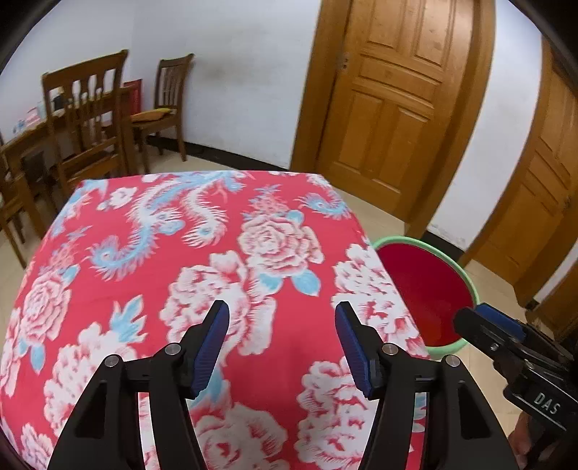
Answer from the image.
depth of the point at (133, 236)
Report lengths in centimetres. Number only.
26.7

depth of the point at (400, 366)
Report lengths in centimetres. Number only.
6.4

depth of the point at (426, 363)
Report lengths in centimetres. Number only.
6.6

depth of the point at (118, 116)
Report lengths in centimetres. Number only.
69.2

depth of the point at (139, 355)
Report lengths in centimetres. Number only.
16.2

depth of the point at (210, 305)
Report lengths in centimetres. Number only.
21.9

